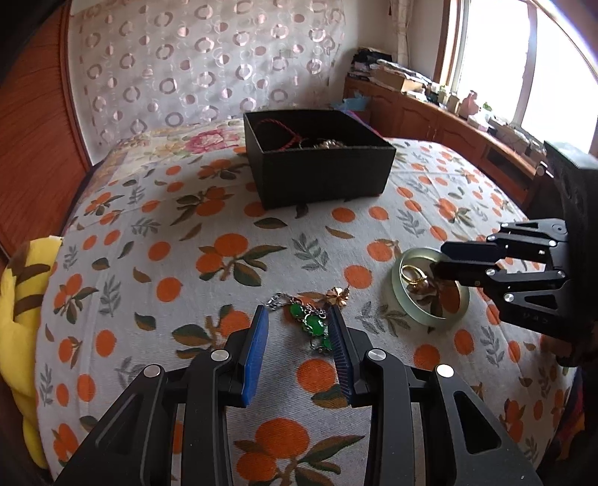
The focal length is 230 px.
(1) What's the depth to point x=149, y=349? Round it. Tell me briefly.
Solution: Measured from the camera, point x=149, y=349 is 4 inches away.
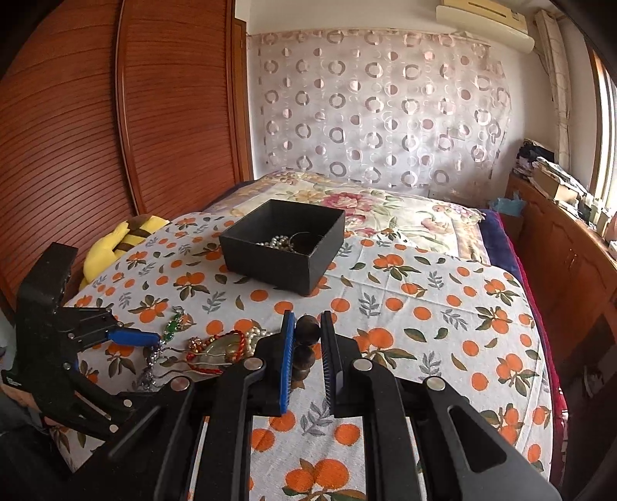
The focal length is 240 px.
(2) What's the depth to point x=472, y=242? Round it. Tell me briefly.
Solution: Measured from the camera, point x=472, y=242 is 34 inches away.
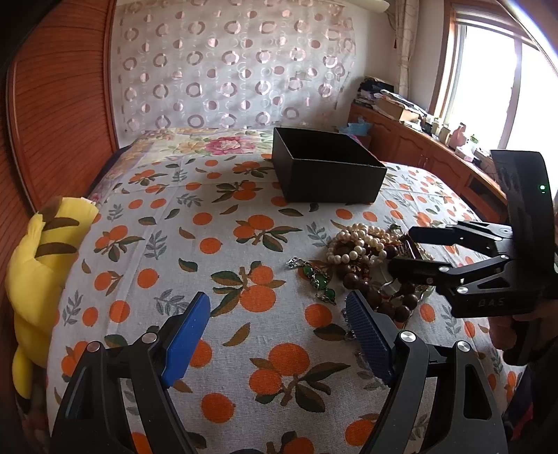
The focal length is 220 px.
(3) What's the depth to point x=379, y=123? Round it. Tell me briefly.
Solution: Measured from the camera, point x=379, y=123 is 62 inches away.
